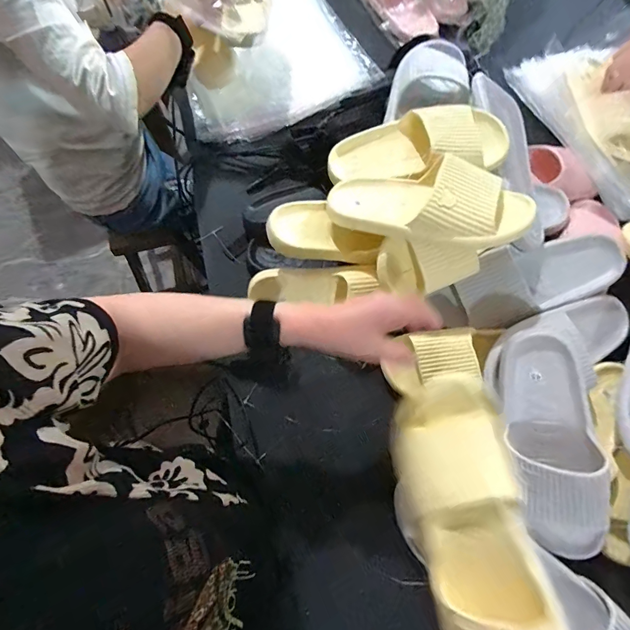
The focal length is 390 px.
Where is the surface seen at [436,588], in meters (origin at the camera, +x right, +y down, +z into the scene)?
(0.113, 0.255, 0.362)

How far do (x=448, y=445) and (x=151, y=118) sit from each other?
3.086 ft

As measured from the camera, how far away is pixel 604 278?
1.847ft

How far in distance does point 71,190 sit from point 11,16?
15.80 inches

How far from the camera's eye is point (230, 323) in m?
0.377

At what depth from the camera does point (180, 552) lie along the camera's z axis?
0.810ft

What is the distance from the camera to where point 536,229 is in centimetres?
56.5

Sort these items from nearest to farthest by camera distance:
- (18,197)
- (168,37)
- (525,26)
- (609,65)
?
1. (168,37)
2. (609,65)
3. (525,26)
4. (18,197)

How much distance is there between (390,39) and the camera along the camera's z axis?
2.628 feet

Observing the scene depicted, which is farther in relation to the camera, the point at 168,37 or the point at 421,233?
the point at 168,37

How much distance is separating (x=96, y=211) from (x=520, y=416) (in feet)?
3.109

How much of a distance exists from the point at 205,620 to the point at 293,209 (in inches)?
17.61

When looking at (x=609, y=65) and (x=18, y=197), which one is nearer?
(x=609, y=65)

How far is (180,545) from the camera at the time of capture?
0.250 metres

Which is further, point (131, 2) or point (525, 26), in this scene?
point (525, 26)

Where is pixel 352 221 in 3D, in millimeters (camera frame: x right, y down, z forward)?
(50, -125, 518)

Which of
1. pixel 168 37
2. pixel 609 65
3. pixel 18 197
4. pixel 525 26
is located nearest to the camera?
pixel 168 37

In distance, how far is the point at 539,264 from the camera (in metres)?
0.583

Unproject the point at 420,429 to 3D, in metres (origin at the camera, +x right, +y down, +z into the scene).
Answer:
(0.111, 0.120, 0.408)

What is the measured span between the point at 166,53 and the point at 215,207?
236mm

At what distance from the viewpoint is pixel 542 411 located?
48.3cm

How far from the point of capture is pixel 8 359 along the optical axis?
0.720ft

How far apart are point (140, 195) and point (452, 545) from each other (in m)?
0.904
